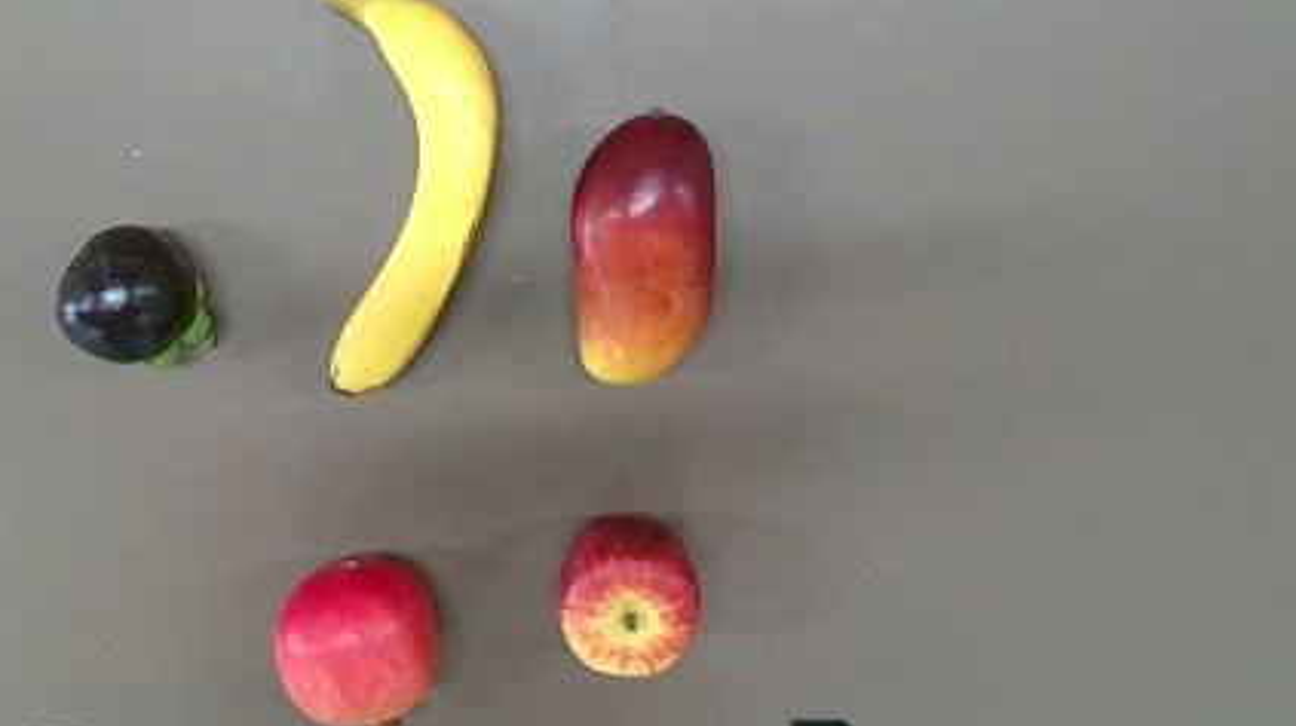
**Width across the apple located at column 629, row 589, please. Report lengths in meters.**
0.063 m

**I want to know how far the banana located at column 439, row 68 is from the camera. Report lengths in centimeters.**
51.6 cm

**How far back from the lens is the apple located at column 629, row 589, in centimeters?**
52.7 cm

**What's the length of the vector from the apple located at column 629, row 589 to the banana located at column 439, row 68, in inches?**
9.6 in

